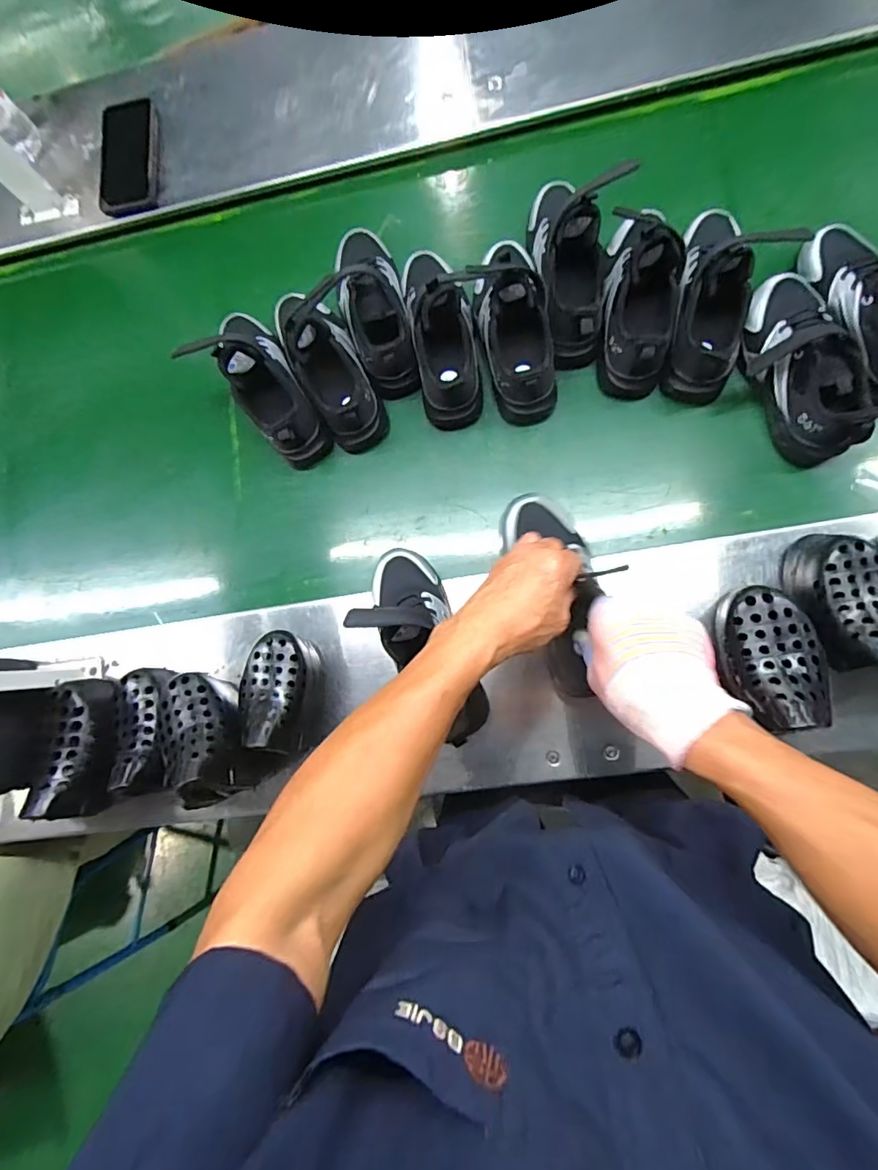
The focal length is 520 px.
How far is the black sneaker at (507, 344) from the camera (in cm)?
59.8
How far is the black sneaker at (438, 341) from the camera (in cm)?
60.7
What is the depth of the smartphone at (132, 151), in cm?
71.9
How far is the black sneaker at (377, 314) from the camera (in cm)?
64.3
